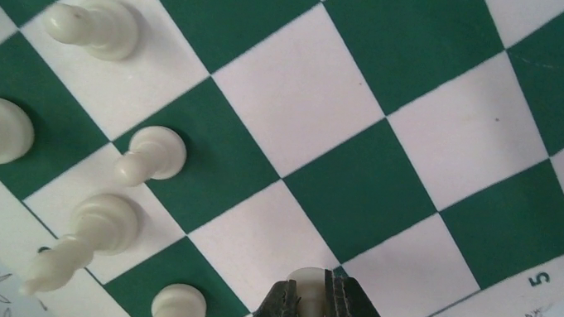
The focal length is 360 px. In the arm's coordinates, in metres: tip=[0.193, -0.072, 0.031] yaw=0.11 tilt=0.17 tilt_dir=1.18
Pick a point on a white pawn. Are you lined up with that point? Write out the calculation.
White pawn: pixel (312, 307)
Going straight down, the gripper lands at: (316, 300)
Gap right in the image ~ -0.002 m
Gap up in the image ~ 0.001 m
Image right, in the arm's axes = (cos(yaw), sin(yaw)) = (cos(0.11), sin(0.11)) = (0.994, 0.110)
Image up, in the arm's axes = (-sin(yaw), cos(yaw)) = (-0.110, 0.994)
Move = gap right * image right + gap up * image up = -0.002 * (0.994, 0.110) + 0.001 * (-0.110, 0.994) = (-0.002, 0.001) m
Target = tip + move = (0.193, -0.072) + (-0.002, 0.001) = (0.191, -0.071) m
Length of the move = sqrt((-0.002)**2 + 0.001**2) = 0.002 m
Lined up (within 0.02 m)? 0.002 < 0.02, so yes
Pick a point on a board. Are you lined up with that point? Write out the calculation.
Board: pixel (354, 178)
Going straight down, the gripper lands at: (316, 300)
Gap right in the image ~ 0.014 m
Gap up in the image ~ 0.026 m
Image right, in the arm's axes = (cos(yaw), sin(yaw)) = (cos(0.11), sin(0.11)) = (0.994, 0.110)
Image up, in the arm's axes = (-sin(yaw), cos(yaw)) = (-0.110, 0.994)
Move = gap right * image right + gap up * image up = 0.014 * (0.994, 0.110) + 0.026 * (-0.110, 0.994) = (0.011, 0.027) m
Target = tip + move = (0.193, -0.072) + (0.011, 0.027) = (0.204, -0.045) m
Length of the move = sqrt(0.011**2 + 0.027**2) = 0.029 m
Lined up (within 0.02 m)? 0.029 >= 0.02, so no
